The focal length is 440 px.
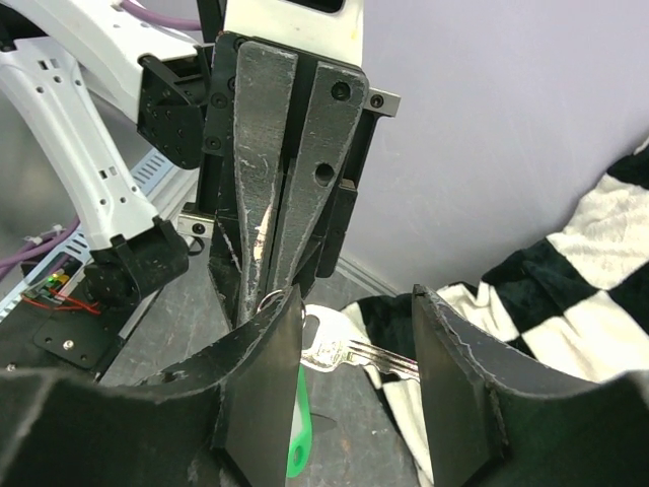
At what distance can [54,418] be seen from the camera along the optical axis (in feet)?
0.113

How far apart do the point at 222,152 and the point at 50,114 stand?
0.303 m

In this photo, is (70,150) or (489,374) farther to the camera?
(70,150)

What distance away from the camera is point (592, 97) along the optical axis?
0.527m

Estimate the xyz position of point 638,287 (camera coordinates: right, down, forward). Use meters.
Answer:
(0.397, 0.056, 0.518)

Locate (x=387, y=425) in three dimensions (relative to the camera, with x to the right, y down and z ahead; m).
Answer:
(0.102, 0.290, 0.689)

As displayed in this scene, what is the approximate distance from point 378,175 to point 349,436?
0.409 metres

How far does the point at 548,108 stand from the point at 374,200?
12.17 inches

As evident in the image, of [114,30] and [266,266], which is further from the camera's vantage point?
[114,30]

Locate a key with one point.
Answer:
(345,352)

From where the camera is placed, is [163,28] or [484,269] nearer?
[163,28]

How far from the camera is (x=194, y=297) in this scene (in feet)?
2.045

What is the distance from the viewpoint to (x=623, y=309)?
525mm

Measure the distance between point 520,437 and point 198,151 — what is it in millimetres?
288

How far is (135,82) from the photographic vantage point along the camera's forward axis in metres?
0.306

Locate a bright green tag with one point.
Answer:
(298,426)

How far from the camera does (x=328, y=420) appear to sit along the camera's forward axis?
64.0cm

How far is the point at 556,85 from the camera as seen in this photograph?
532mm

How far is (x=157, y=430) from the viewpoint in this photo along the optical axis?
1.91 inches
